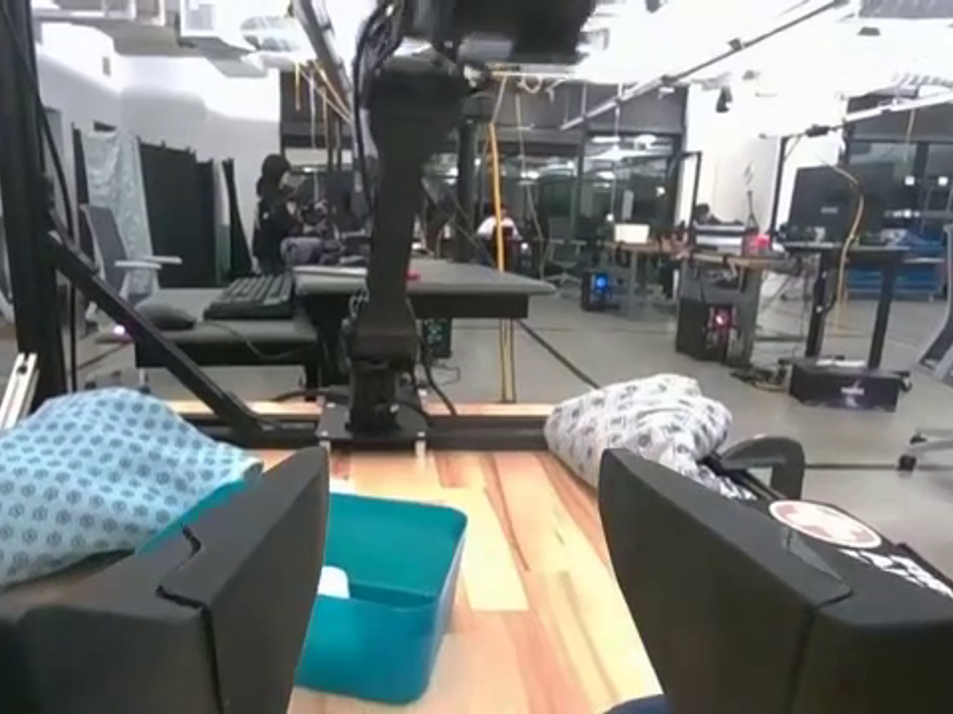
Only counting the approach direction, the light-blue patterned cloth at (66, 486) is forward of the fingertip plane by 29.0 cm.
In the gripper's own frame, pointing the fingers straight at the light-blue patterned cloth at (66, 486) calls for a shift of 25.5 cm left and 18.3 cm down.
